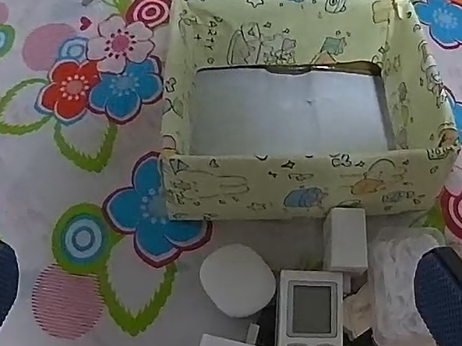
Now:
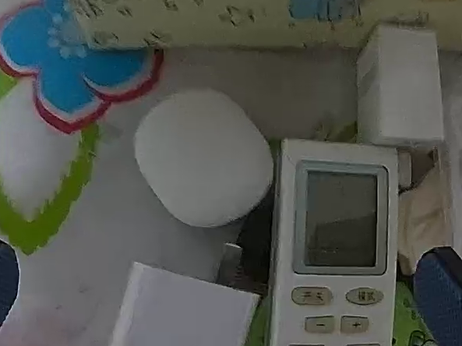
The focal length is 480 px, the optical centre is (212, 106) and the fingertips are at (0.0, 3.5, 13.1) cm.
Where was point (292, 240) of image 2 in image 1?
[286, 320]
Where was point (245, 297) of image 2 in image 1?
out of view
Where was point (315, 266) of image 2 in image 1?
[298, 333]
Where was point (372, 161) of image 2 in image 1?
[328, 280]
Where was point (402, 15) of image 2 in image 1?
[345, 202]
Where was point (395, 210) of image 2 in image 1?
[341, 305]
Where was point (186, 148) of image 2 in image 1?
[228, 276]
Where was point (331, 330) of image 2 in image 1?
out of view
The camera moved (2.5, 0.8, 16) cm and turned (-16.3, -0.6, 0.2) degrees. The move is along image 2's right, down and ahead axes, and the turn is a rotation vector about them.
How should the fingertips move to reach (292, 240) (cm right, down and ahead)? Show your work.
In image 1: (286, 320)
Lens distortion: too large to triangulate
Depth by eye ≈ 15.6 cm
Right of the camera ≈ 2.7 cm
Down from the camera ≈ 4.5 cm
From the fingertips = (right, down, depth) - fingertips = (2.7, 4.5, 15.6) - (0.0, 3.5, 13.1) = (2.7, 1.0, 2.5) cm
Would closing now pinch that exact spot? no
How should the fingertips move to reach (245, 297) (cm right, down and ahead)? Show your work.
In image 1: out of view, so can't triangulate
Depth by eye ≈ 15.4 cm
Right of the camera ≈ 1.1 cm
Down from the camera ≈ 6.5 cm
From the fingertips = (right, down, depth) - fingertips = (1.1, 6.5, 15.4) - (0.0, 3.5, 13.1) = (1.1, 3.0, 2.3) cm
Would closing now pinch that exact spot? no
